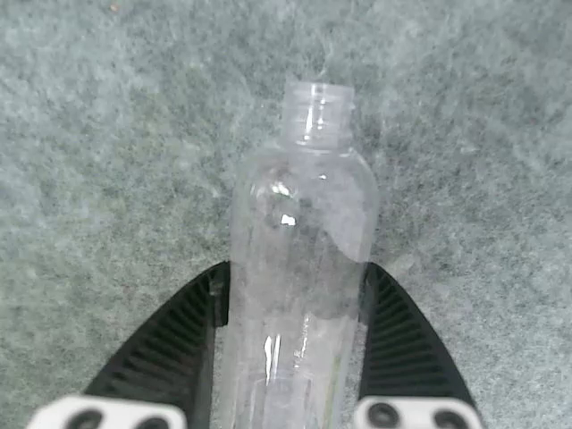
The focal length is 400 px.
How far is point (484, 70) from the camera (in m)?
0.128
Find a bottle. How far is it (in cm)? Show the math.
Position in the image: (305, 200)
Opposite edges: (231, 253), (364, 262)
Size in pixels = sqrt((364 - 231)**2 + (262 - 253)**2) = 133 px
Real size ~ 4.5 cm
Depth = focal length * real size / size in pixels = 400 * 4.5 / 133 = 13.5 cm
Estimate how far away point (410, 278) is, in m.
0.155
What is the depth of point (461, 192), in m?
0.143
